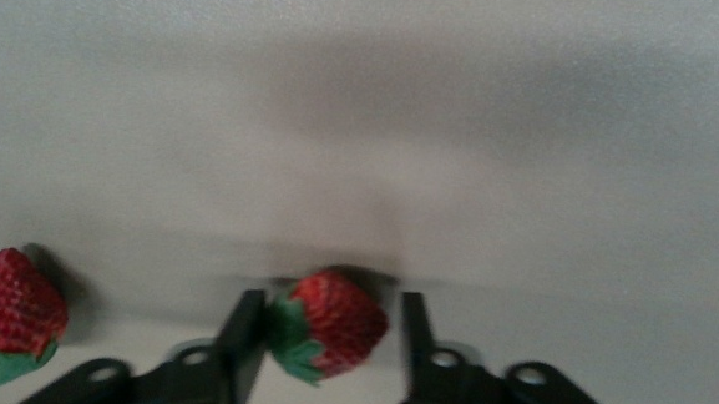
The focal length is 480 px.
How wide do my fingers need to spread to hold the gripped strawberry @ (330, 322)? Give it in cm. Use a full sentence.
From the image, the width of the gripped strawberry @ (330, 322) is estimated at 3.2 centimetres.
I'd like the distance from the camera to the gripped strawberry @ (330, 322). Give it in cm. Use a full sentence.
The gripped strawberry @ (330, 322) appears at a camera distance of 13.8 centimetres.
